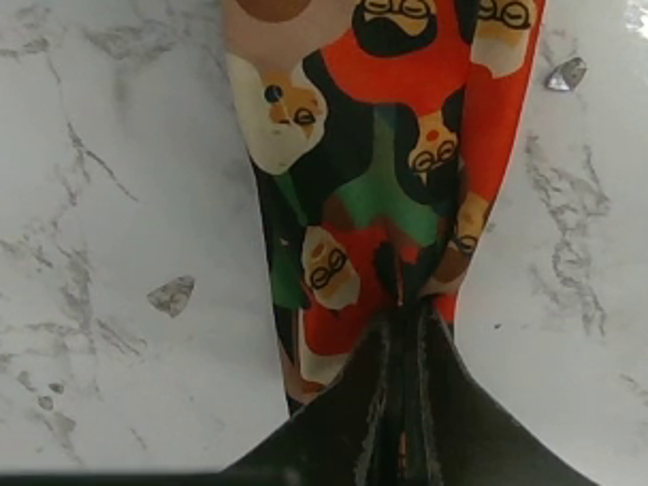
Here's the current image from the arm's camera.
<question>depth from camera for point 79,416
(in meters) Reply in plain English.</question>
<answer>Seen from the camera, point 79,416 lies at a depth of 0.184 m.</answer>
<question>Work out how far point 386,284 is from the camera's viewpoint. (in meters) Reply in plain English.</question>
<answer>Point 386,284 lies at roughly 0.140 m from the camera.</answer>
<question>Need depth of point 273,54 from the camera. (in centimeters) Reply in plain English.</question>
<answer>The camera is separated from point 273,54 by 12.4 cm.</answer>
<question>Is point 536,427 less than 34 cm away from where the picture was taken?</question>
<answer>Yep</answer>
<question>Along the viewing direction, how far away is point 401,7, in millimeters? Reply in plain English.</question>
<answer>The camera sees point 401,7 at a depth of 117 mm.</answer>
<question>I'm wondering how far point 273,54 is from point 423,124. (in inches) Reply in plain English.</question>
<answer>Point 423,124 and point 273,54 sit about 1.0 in from each other.</answer>
